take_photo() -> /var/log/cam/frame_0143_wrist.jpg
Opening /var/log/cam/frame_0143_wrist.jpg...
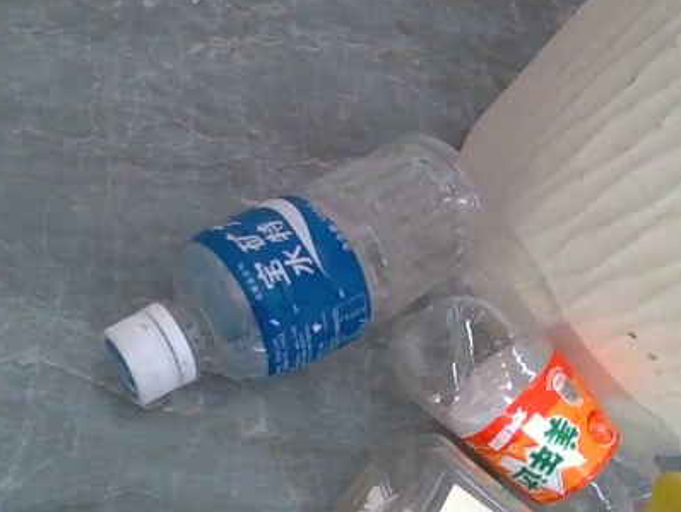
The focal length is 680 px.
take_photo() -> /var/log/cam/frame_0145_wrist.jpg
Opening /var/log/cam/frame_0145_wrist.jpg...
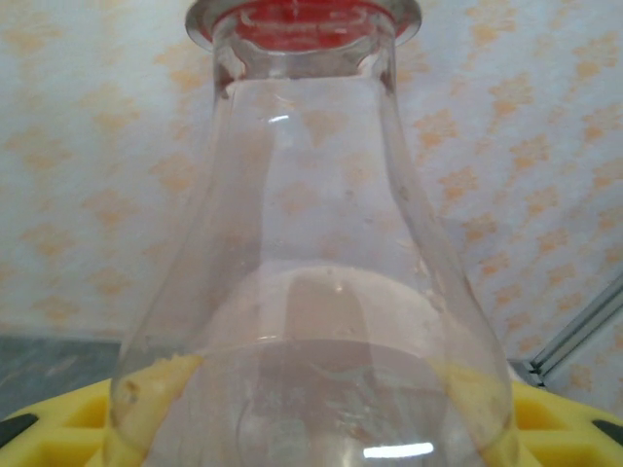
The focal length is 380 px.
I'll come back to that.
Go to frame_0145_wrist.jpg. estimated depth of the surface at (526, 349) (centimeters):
79.4
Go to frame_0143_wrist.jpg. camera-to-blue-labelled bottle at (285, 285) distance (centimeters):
23.1
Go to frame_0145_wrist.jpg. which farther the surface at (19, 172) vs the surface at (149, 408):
surface at (19, 172)
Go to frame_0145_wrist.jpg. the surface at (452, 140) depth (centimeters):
46.9
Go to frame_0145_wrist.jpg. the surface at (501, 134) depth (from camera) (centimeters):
47.2
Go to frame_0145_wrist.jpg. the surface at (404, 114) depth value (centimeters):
43.9
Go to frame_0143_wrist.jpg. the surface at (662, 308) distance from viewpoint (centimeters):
24.4
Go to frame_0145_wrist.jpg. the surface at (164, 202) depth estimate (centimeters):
46.5
